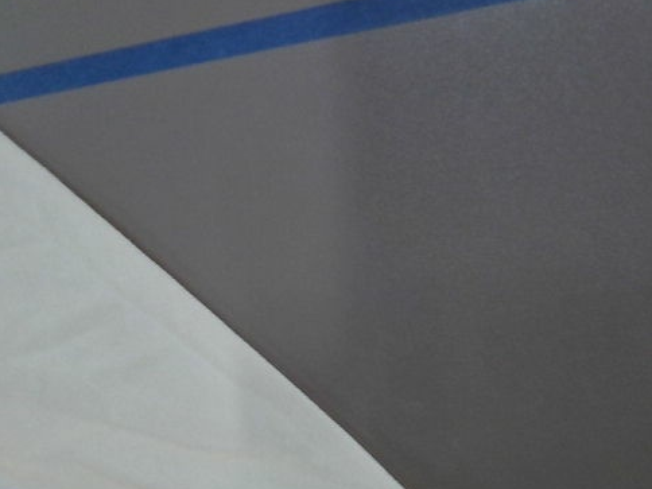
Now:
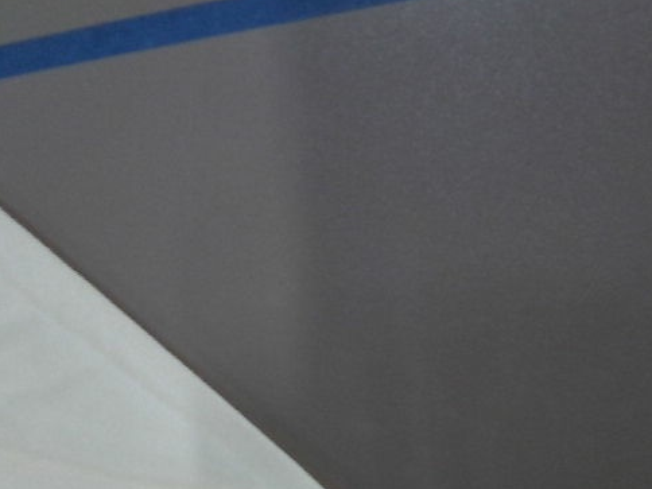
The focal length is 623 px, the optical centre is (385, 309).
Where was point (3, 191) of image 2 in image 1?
[88, 188]
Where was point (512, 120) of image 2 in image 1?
[555, 123]
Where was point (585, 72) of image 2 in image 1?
[624, 78]
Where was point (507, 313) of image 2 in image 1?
[547, 301]
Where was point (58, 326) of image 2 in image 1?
[137, 310]
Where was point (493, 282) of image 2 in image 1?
[535, 273]
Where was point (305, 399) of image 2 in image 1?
[359, 379]
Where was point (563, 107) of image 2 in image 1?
[603, 111]
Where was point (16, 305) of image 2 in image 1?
[100, 290]
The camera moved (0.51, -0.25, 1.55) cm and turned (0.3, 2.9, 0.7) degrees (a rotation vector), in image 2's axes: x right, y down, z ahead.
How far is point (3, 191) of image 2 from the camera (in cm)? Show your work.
Match in image 1: (88, 188)
Lens distortion: small
Corrected for the turn = (88, 188) rotated by (-0.3, -2.9, -0.7) degrees = (47, 192)
Parallax in x = 47 - 3 = 44 px
Pixels from centre = 47 - 385 = -338 px
Depth = (focal length * move right - pixels from centre * move ahead) / parallax = (623 * 0.51 - (-338) * 1.55) / 44 = (317.73 - (-523.9)) / 44 = 841.63 / 44 = 19.1 cm
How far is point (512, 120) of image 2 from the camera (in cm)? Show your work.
Match in image 1: (555, 123)
Lens distortion: small
Corrected for the turn = (555, 123) rotated by (-0.3, -2.9, -0.7) degrees = (519, 127)
Parallax in x = 519 - 512 = 7 px, too small to triangulate
Depth: about 16.0 cm
